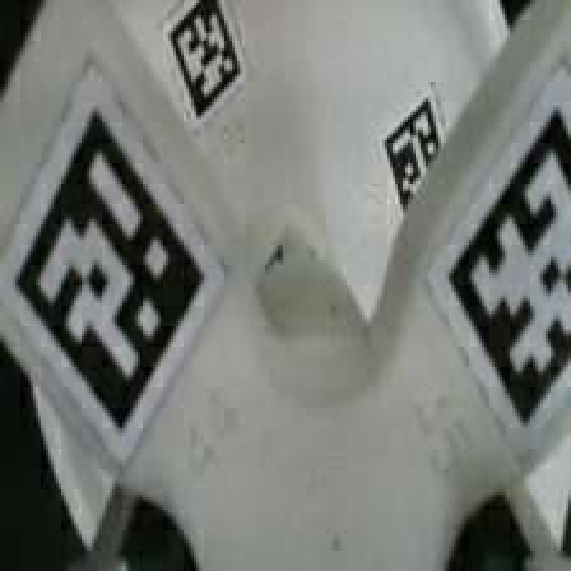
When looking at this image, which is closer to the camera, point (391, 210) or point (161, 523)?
point (161, 523)

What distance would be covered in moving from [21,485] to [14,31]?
0.108 metres

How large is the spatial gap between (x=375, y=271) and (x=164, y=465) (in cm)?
12.4

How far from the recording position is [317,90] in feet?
0.529

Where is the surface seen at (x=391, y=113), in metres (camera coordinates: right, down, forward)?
(0.041, -0.038, 0.164)

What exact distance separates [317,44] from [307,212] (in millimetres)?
38

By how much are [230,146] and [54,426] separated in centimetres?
9.5

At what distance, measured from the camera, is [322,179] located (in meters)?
0.166

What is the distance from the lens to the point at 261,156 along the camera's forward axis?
0.537ft

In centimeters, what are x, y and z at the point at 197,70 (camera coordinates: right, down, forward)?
(-3.6, -4.6, 15.7)

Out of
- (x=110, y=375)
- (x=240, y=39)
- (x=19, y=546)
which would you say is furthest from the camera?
(x=19, y=546)

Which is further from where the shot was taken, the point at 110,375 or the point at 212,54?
the point at 212,54

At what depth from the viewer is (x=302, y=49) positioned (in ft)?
0.520

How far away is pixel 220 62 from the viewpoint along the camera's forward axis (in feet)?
0.515

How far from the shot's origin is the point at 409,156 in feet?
0.547

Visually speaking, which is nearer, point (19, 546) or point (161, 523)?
point (161, 523)

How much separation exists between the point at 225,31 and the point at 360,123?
57 mm

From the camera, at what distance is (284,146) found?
0.164 meters

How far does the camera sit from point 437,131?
166 millimetres

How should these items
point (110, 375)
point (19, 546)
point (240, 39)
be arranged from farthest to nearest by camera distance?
point (19, 546) → point (240, 39) → point (110, 375)

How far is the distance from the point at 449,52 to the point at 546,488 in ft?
0.356

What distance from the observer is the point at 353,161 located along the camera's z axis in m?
0.166

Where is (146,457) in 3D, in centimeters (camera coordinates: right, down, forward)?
(-2.3, 1.6, 6.4)
